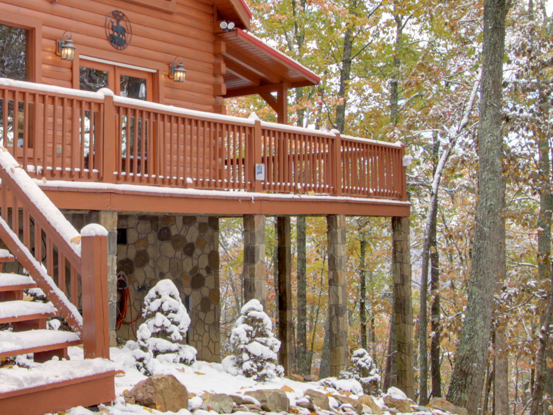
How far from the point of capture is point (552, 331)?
59.5ft

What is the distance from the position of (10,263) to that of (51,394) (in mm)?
2703

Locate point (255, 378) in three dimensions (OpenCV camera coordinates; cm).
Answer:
(-27, 186, 902)

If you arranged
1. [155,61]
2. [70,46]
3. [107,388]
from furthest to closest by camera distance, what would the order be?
[155,61], [70,46], [107,388]

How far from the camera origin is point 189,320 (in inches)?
396

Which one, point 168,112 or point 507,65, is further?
point 507,65

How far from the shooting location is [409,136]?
22085 millimetres

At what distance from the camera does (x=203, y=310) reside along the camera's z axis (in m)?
13.4

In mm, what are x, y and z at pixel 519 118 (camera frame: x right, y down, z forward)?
(4910, -1889, 17759)

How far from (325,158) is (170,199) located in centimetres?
402

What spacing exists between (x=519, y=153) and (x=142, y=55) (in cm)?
916

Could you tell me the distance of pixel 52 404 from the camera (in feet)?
18.2

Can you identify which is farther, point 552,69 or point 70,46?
point 552,69

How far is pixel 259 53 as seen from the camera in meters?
15.5

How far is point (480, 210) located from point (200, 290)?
4538 millimetres

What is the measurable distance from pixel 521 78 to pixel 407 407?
33.4 feet

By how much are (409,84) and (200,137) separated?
41.0 feet

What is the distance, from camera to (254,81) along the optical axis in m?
17.3

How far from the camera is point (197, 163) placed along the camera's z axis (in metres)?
10.8

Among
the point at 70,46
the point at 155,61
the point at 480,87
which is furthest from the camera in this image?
the point at 480,87

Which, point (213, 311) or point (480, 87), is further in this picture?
point (480, 87)

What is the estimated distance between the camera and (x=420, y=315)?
2302 cm

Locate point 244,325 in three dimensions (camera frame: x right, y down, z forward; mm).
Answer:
(-411, 1363, 9457)
